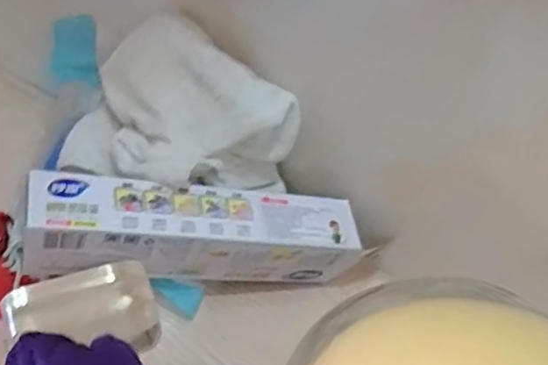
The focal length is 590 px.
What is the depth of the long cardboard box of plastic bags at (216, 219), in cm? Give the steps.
Edges: (24, 226), (359, 233)
Actual span ≈ 29.6 cm
Span in pixels = √((359 - 24)² + (233 - 226)²) = 335 px
Distance from the camera = focal length · actual span / span in pixels = 590 · 29.6 / 335 = 52.1 cm
